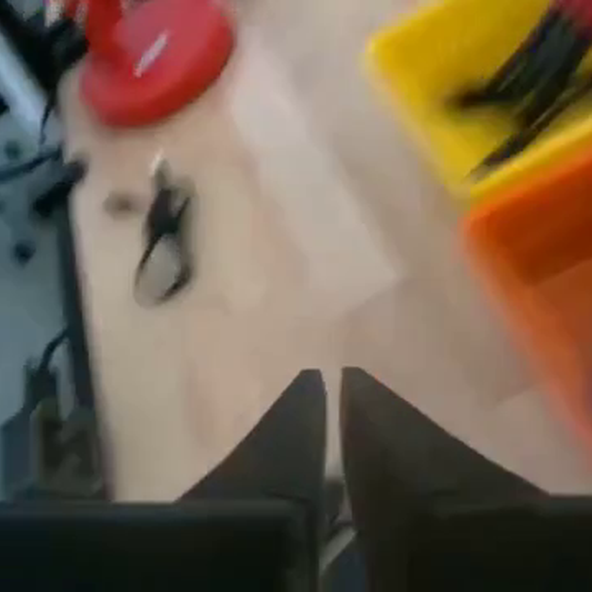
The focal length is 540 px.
Before approaching the yellow basket at <438, 51>, the arm must first move 68 mm right and 78 mm up.
Before approaching the orange bin at <566, 239>, the arm must first move 103 mm right and 3 mm up.
To be level with the orange bin at <566, 239>, the gripper must still advance 113 mm.
